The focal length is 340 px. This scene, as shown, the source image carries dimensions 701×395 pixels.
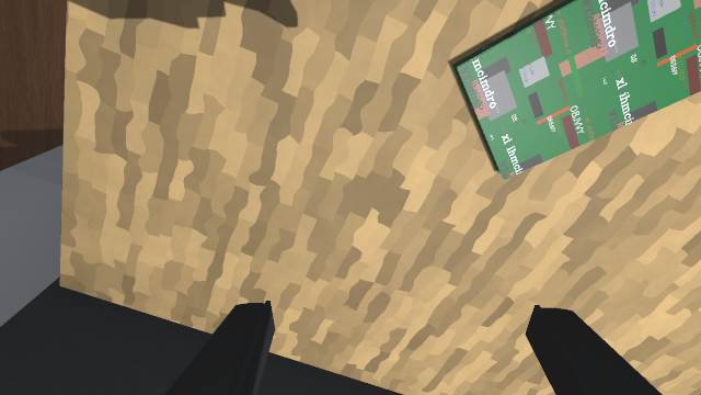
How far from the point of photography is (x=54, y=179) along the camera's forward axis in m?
1.23

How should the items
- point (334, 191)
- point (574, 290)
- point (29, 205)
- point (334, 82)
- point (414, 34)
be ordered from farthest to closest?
point (29, 205) → point (574, 290) → point (334, 191) → point (334, 82) → point (414, 34)

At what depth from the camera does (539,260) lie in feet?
1.54

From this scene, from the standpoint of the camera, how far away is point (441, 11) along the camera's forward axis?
1.088 feet

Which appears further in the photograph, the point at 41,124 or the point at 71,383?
the point at 41,124

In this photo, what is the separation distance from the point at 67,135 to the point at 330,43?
13.40 inches

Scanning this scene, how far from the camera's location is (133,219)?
0.46 m

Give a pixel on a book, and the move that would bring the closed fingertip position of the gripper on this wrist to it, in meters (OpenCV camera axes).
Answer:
[579, 76], offset (0.216, -0.154, 0.243)

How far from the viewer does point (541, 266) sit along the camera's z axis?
474 millimetres

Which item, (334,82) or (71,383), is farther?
(71,383)

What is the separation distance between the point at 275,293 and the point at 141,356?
0.695ft

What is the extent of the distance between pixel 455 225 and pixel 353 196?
0.14 meters

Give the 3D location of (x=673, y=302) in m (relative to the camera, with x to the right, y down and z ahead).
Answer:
(0.476, 0.154, 0.495)

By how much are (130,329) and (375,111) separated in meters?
0.50

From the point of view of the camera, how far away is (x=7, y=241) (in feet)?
3.58

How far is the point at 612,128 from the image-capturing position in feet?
1.18

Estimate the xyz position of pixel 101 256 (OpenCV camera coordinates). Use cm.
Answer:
(-36.9, 8.7, 49.7)

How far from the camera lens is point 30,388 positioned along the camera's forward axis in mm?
414
